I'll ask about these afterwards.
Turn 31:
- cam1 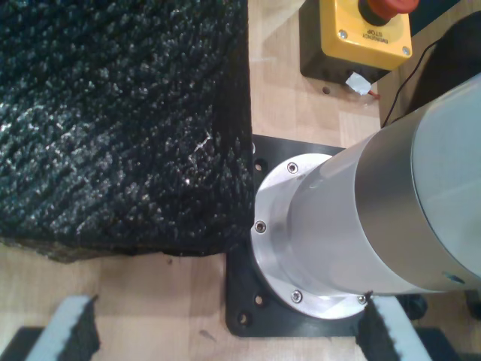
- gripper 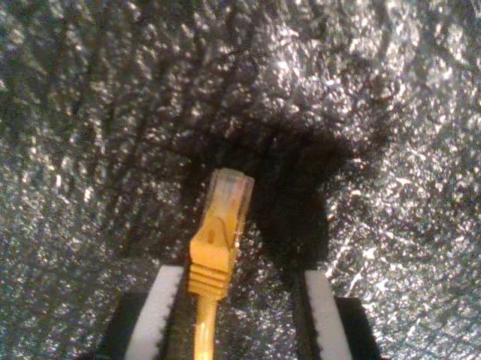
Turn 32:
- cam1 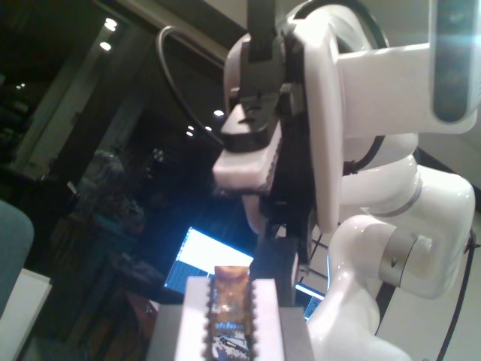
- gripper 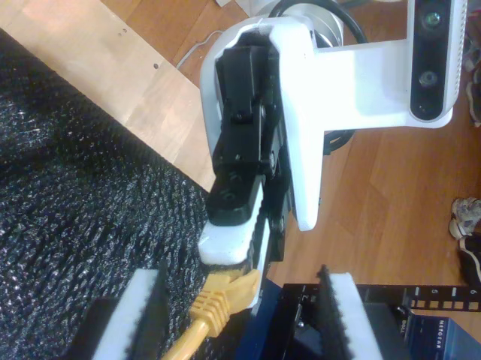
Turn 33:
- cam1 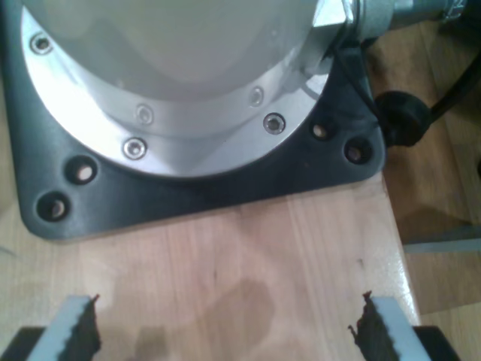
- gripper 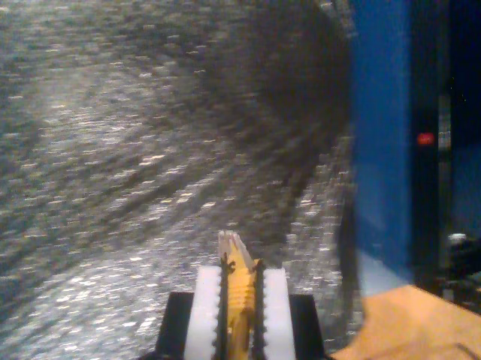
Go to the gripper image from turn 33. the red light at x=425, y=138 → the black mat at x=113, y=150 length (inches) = 10
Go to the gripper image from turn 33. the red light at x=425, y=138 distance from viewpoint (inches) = 15
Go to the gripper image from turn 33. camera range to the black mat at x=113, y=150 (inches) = 11
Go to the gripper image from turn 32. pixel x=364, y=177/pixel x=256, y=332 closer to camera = pixel x=256, y=332
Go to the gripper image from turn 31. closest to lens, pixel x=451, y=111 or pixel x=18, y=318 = pixel x=451, y=111
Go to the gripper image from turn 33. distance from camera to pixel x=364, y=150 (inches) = 14
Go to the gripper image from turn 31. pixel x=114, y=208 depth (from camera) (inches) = 5
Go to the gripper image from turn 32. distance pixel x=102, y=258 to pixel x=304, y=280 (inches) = 63
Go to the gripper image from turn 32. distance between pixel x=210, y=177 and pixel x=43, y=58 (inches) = 11
